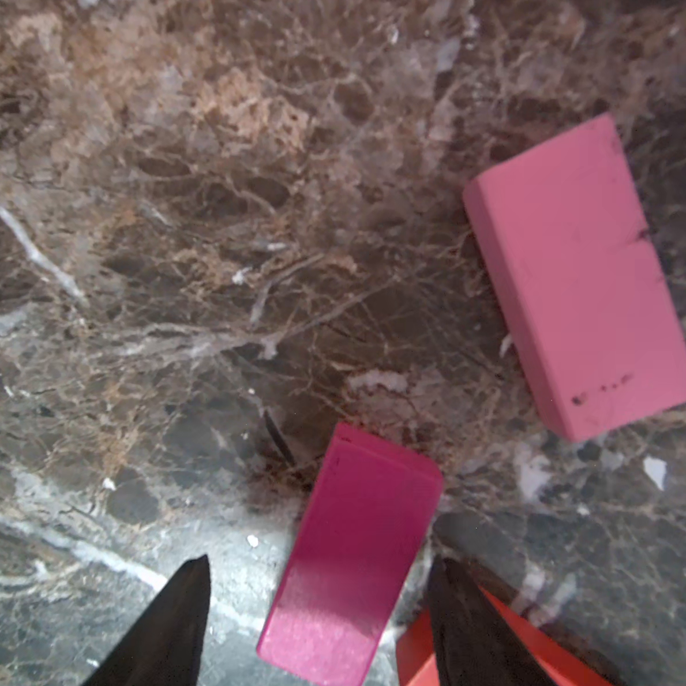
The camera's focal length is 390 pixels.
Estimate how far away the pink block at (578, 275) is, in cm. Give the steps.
Actual span: about 6.0 cm
Endpoints: (533, 148), (631, 422)
Span in the image = sqrt((631 - 533)^2 + (422 - 148)^2) = 291 px
Depth = focal length * actual span / span in the image = 390 * 6.0 / 291 = 8.0 cm
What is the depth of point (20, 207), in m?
0.111
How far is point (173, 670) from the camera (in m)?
0.074
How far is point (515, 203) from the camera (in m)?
0.084
